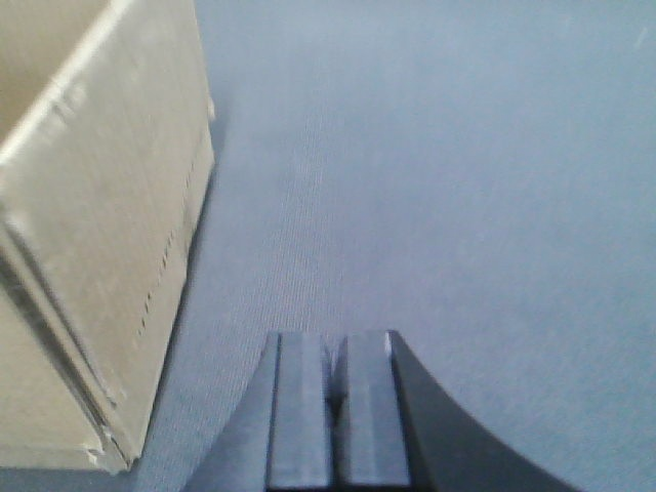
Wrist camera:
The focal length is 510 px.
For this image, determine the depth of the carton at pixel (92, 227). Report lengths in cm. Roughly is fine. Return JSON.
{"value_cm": 21}
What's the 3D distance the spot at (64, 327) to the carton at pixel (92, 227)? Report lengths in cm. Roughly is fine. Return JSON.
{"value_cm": 4}
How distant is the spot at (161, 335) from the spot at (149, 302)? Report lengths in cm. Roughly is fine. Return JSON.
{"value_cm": 4}
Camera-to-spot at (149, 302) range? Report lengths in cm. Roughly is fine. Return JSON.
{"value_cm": 28}
